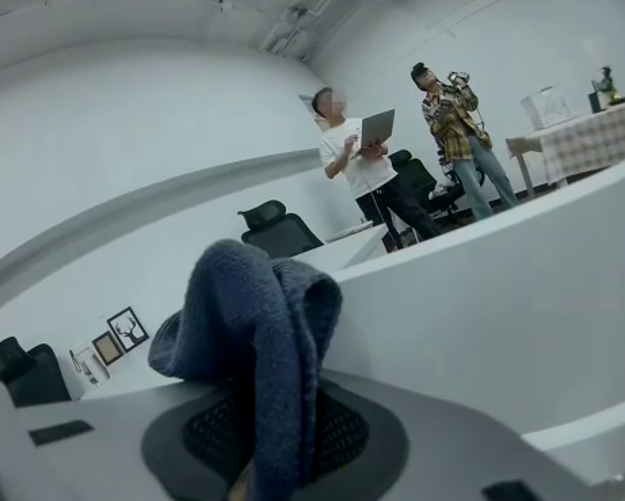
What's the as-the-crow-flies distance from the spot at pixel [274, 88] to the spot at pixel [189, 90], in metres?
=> 0.932
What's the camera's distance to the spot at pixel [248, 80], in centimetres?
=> 159.9
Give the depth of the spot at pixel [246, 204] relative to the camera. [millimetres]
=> 1426
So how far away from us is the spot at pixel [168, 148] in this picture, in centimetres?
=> 100.3
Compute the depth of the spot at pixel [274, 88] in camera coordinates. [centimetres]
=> 180.3
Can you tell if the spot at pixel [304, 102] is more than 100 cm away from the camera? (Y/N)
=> Y
